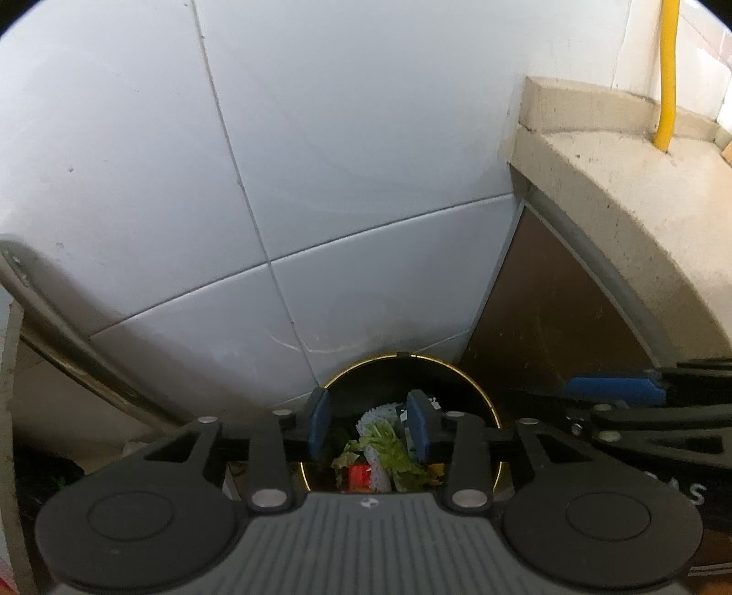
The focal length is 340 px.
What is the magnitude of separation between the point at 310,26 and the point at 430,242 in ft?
0.61

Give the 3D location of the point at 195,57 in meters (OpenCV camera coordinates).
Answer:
(-0.071, -0.108, 0.097)

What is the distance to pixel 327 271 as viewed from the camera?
0.793ft

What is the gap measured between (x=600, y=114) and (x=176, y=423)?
0.50 meters

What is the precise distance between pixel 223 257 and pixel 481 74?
0.19 m

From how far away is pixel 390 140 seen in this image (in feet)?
0.58

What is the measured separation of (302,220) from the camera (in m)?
0.20

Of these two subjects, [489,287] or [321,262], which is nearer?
[321,262]

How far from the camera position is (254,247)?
0.645 ft

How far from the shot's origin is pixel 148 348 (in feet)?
0.71

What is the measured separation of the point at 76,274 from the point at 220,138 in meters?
0.12

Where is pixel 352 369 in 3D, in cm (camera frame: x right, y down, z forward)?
(-1.5, 5.4, 36.3)

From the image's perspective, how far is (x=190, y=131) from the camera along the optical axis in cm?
12.3

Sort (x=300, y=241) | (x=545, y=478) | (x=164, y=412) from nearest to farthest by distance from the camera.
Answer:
(x=545, y=478) → (x=300, y=241) → (x=164, y=412)

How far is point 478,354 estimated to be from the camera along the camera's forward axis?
0.43 meters

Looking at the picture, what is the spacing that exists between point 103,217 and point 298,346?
0.20 metres

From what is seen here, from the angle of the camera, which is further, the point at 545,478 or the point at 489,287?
the point at 489,287

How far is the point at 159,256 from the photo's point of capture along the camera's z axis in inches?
6.60

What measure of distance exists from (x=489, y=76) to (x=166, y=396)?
0.35 metres

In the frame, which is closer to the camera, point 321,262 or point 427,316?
point 321,262

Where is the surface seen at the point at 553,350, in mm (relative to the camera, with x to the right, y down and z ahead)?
(173, 30, 284)

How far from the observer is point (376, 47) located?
0.412 feet

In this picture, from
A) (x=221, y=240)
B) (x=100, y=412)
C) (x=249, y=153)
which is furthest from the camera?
(x=100, y=412)
